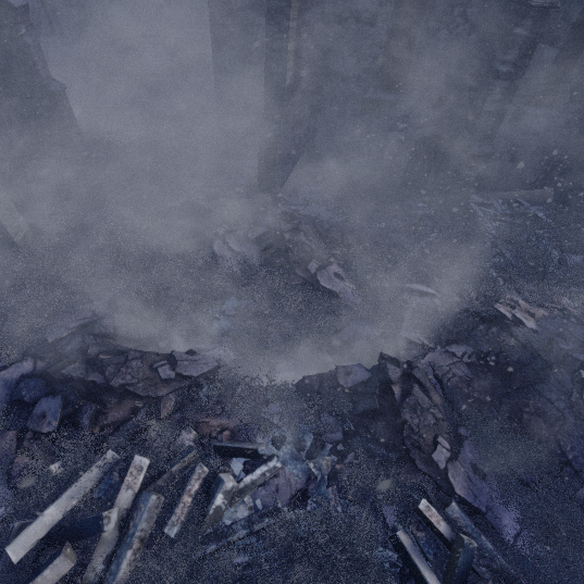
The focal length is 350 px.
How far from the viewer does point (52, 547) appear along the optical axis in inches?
174

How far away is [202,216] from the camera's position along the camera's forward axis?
845 cm

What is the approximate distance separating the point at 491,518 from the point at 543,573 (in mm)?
894

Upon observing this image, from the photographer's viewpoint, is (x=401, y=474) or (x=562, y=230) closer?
(x=401, y=474)

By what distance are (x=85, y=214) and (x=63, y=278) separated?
2.52m

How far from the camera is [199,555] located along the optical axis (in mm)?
4545

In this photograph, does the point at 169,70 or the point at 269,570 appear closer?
the point at 269,570

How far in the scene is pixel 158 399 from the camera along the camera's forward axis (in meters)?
5.61

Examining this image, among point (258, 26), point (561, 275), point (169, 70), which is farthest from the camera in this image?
point (169, 70)

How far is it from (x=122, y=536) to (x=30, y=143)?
1130 cm

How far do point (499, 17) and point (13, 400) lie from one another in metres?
12.0

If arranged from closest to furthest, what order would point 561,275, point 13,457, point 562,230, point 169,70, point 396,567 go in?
point 396,567
point 13,457
point 561,275
point 562,230
point 169,70

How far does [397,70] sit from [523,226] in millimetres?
5588

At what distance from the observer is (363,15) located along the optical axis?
7.70 meters

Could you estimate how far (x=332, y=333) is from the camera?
7.05 metres

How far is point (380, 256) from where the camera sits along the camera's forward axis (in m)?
8.41

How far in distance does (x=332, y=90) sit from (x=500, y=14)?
152 inches

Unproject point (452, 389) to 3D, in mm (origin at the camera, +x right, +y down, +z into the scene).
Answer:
(2836, 1721, 6153)

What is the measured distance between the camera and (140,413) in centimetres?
543

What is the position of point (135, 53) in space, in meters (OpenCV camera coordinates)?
(-6.77, -10.31, 14.93)

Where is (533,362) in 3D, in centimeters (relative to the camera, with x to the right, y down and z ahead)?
(440, 128, 636)

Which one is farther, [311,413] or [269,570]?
[311,413]

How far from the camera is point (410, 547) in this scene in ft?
15.2
